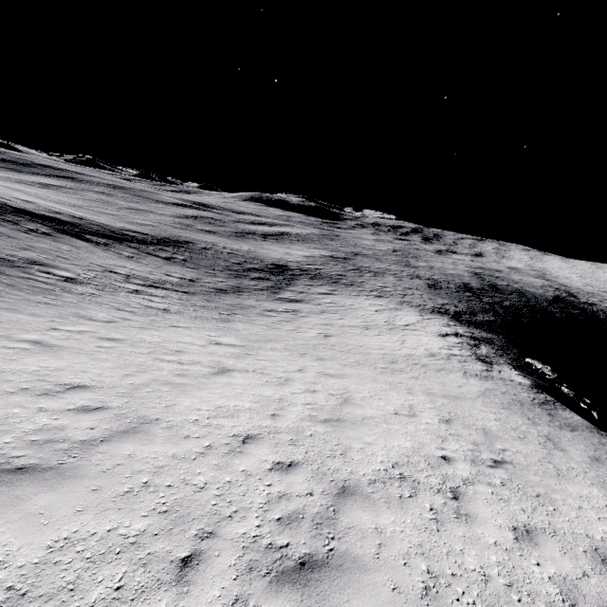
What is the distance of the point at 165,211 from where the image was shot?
6581cm

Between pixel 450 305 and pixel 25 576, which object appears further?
pixel 450 305

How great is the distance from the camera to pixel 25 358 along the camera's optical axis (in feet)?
25.2

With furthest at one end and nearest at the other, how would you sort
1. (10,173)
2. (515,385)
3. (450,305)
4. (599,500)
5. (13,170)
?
(13,170), (10,173), (450,305), (515,385), (599,500)

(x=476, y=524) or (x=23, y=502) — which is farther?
(x=476, y=524)

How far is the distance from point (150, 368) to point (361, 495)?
6853mm

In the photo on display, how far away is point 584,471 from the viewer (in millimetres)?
7613

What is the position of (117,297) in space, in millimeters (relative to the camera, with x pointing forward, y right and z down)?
(17109, -10506, -348)

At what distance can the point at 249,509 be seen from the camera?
174 inches

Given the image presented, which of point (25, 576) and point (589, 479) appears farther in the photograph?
point (589, 479)

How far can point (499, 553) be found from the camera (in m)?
4.51

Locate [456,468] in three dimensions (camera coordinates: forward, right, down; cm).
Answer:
(669, 338, 363)

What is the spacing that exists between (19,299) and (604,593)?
59.6 feet

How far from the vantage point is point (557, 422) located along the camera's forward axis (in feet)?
36.5

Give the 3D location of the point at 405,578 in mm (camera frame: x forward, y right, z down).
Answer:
(3820, 1283, 3456)

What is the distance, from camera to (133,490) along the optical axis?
171 inches

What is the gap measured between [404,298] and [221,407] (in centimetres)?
3235

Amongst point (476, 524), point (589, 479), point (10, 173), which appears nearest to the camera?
point (476, 524)

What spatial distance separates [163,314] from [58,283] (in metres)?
5.77

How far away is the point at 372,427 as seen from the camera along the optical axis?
26.2 feet

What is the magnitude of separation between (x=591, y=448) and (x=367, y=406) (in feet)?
23.3

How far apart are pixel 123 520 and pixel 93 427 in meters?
2.44

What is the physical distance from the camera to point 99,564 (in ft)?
10.6
